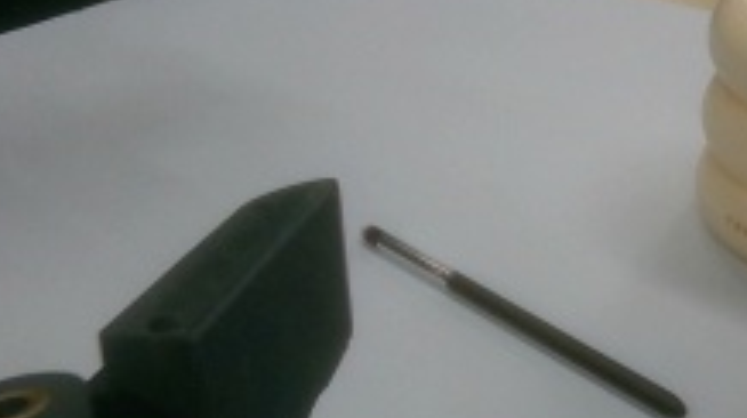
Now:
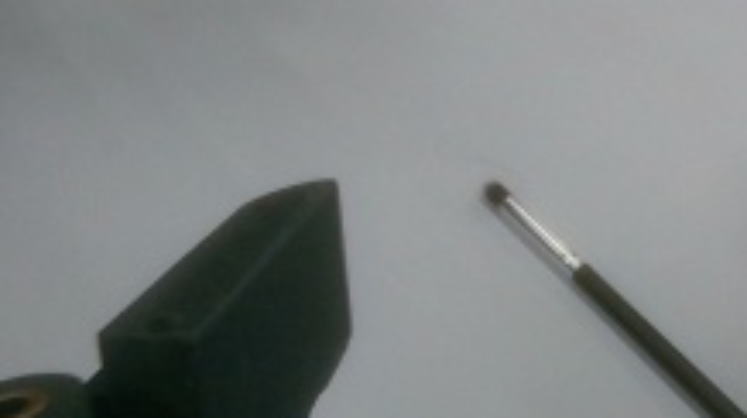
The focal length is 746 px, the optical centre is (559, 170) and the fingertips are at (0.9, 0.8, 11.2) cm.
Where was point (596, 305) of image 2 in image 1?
[469, 302]
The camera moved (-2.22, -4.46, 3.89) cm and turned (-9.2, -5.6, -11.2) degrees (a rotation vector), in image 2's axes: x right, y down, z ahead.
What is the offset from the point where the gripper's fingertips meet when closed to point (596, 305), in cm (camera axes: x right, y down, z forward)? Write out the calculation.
In image 1: (469, 302)
Lens distortion: small
Without the rotation = (469, 302) rotated by (9.2, 5.6, 11.2) degrees = (531, 169)
Shift in y = 169 - 305 = -136 px
Pixels from centre = 169 - 170 = -1 px
Depth = (focal length · move down - pixels from centre · move ahead) / shift = (746 · (-4.46) - (-1) · 3.89) / (-136) = (-3327.16 - (-3.89)) / (-136) = -3323.27 / (-136) = 24.4 cm
Right of the camera = (x - centre x) · depth / focal length = (596 - 559) · 24.4 / 746 = 1.2 cm
Down from the camera = (y - centre y) · depth / focal length = (305 - 170) · 24.4 / 746 = 4.4 cm
Offset = (right, down, depth) - fingertips = (1.2, 4.4, 24.4) - (0.9, 0.8, 11.2) = (0.3, 3.6, 13.2) cm
If I closed now, would that point be between the fingertips? no
